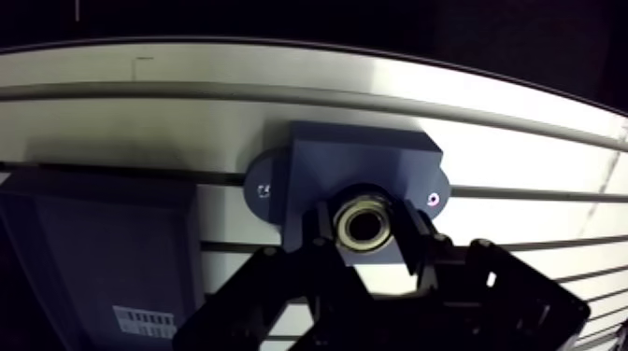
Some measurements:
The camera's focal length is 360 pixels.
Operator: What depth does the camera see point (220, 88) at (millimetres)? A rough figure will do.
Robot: 173 mm
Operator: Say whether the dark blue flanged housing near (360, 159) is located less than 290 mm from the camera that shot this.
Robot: yep
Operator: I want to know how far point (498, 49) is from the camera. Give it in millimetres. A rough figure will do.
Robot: 167 mm
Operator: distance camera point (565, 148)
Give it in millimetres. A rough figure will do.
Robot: 201 mm
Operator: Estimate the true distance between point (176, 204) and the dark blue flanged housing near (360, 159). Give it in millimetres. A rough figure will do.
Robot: 92 mm
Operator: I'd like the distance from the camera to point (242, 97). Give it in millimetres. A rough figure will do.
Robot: 175 mm
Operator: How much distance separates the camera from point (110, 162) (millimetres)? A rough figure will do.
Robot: 184 mm
